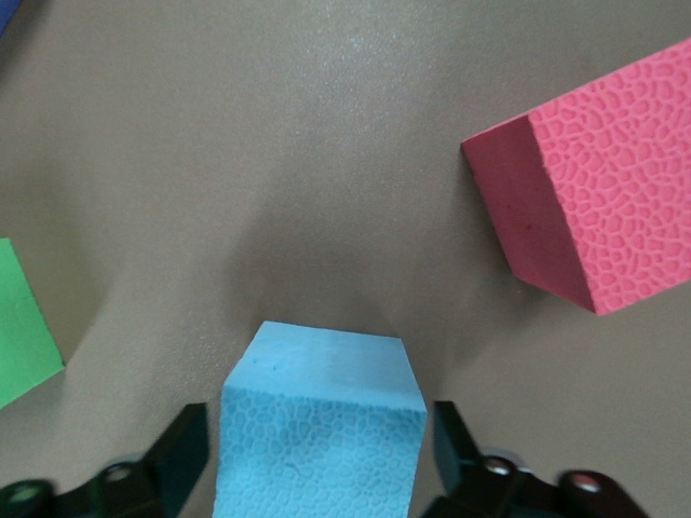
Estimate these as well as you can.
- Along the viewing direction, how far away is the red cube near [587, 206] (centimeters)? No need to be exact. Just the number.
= 11
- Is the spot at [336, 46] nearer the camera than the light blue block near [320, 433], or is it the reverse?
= light blue block near [320, 433]
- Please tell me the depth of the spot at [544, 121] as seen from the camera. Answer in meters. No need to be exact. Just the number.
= 0.11
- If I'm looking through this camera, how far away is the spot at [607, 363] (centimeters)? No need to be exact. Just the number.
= 18
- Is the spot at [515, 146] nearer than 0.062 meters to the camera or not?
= No.
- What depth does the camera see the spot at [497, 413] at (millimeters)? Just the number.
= 183
